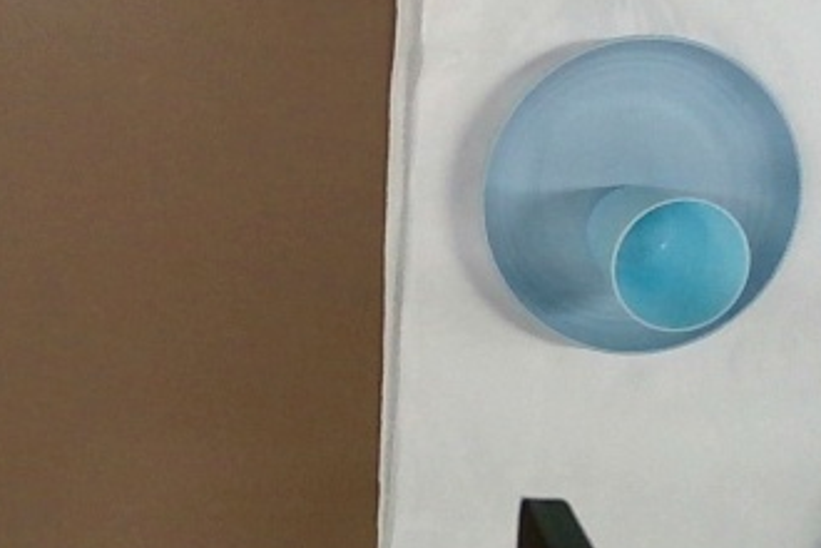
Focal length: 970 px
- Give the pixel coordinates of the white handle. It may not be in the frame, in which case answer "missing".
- missing
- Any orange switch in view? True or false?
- False.
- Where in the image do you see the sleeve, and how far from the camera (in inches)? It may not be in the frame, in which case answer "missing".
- missing
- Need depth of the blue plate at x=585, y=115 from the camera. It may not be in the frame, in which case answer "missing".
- 23.5 inches.
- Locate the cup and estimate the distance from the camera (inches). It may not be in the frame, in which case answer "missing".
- x=677, y=262, 22.3 inches
